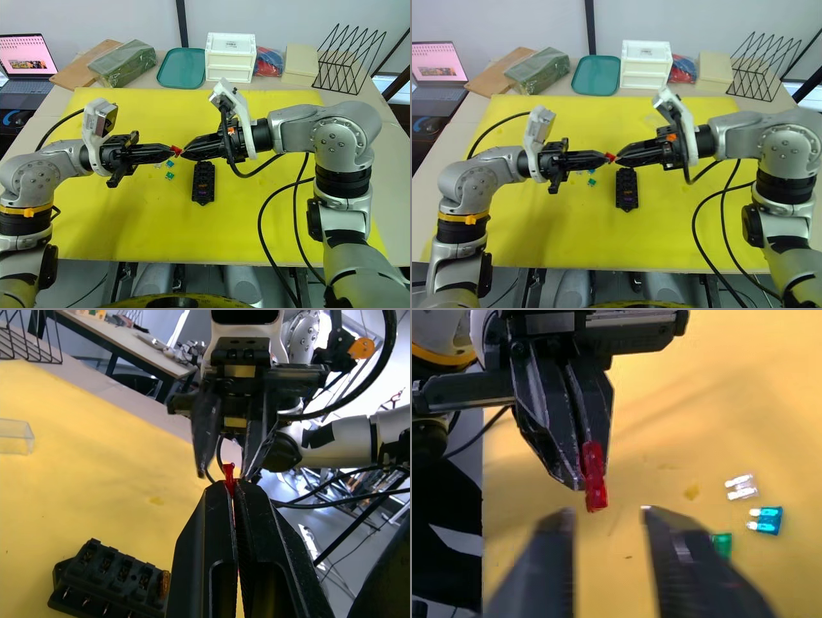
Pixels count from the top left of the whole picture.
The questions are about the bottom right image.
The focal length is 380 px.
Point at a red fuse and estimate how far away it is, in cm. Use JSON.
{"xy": [594, 475], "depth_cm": 11.2}
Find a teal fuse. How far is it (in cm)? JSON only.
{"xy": [767, 521], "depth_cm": 22.8}
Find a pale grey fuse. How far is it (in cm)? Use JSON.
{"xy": [741, 488], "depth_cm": 25.5}
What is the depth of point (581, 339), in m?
0.166
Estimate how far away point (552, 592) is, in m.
0.065
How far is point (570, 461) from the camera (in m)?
0.118
